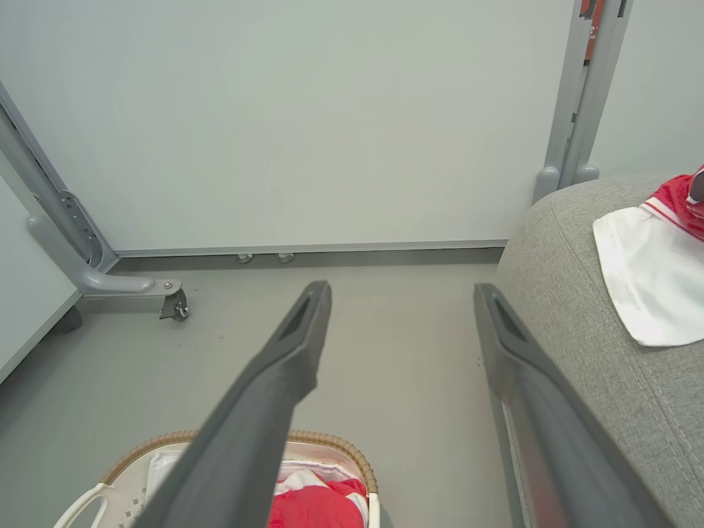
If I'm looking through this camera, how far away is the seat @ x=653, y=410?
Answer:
Approximately 18.8 cm.
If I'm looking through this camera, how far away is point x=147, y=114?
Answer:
Approximately 63.6 cm.
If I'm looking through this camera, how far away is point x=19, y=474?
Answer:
Approximately 53.9 cm.
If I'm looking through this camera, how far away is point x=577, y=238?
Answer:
Approximately 30.4 cm.
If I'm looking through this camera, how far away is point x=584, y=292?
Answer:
Approximately 26.8 cm.
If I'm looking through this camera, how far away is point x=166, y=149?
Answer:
Approximately 67.2 cm.
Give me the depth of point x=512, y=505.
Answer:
Approximately 40.1 cm.
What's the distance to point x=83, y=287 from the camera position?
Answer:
Approximately 72.3 cm.
